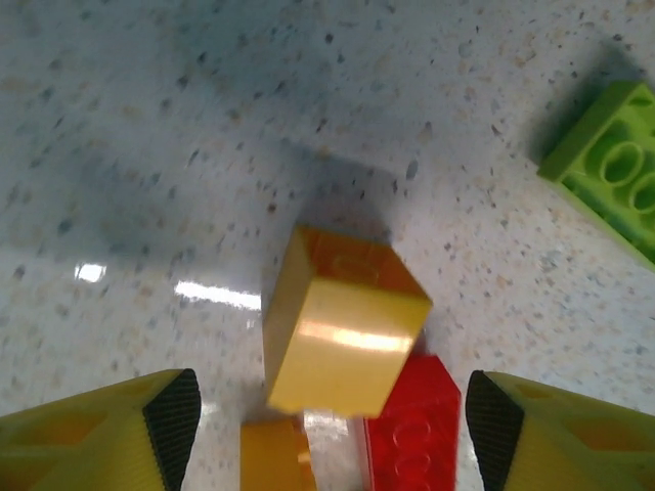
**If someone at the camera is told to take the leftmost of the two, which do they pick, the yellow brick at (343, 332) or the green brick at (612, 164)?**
The yellow brick.

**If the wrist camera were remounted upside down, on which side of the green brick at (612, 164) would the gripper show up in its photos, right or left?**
Right.

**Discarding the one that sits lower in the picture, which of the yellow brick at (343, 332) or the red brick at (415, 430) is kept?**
The yellow brick.

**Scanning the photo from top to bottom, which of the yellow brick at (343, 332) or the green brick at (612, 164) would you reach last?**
The yellow brick.

